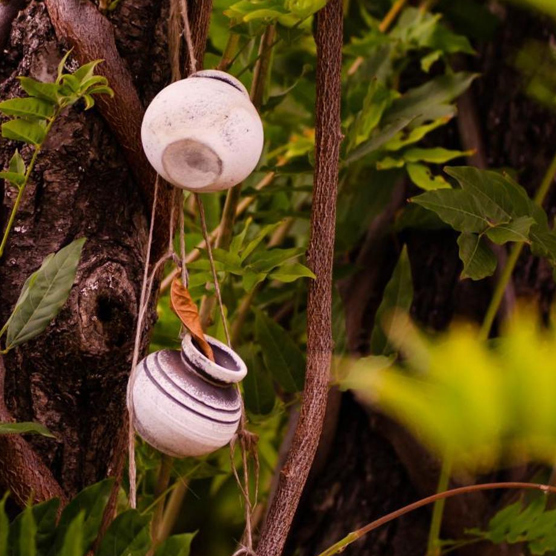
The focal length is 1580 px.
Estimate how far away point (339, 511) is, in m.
1.467
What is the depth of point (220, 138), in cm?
101.3
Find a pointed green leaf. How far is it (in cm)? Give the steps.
Pixel: (44, 294)
Edges: (10, 345), (81, 238)
Size in pixels = √((81 - 10)² + (345 - 238)²) = 128 px
Real size ≈ 8.4 cm
Depth = focal length · real size / size in pixels = 1580 · 8.4 / 128 = 103.7 cm
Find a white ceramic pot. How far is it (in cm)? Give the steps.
Pixel: (203, 132)
Edges: (164, 176), (243, 86)
Size in pixels = √((243 - 164)² + (176 - 86)²) = 120 px
Real size ≈ 7.8 cm
Depth = focal length · real size / size in pixels = 1580 · 7.8 / 120 = 102.7 cm
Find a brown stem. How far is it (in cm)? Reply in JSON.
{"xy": [316, 263], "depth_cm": 114.8}
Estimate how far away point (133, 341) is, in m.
1.134
